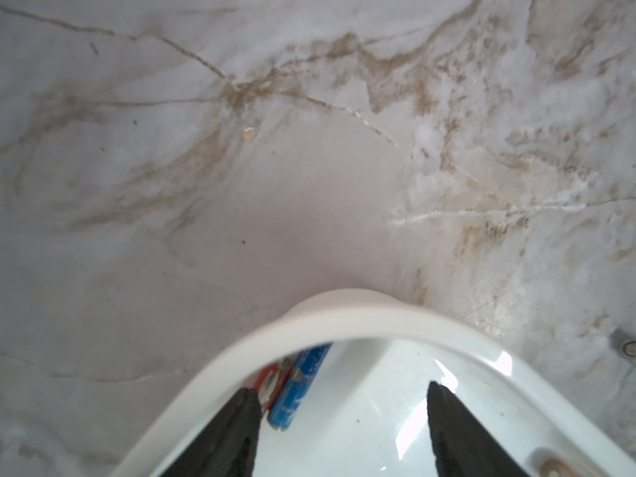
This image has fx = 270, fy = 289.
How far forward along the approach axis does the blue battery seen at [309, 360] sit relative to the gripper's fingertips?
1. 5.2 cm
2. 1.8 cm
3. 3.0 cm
2

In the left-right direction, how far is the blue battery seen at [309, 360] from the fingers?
1.4 cm to the left.

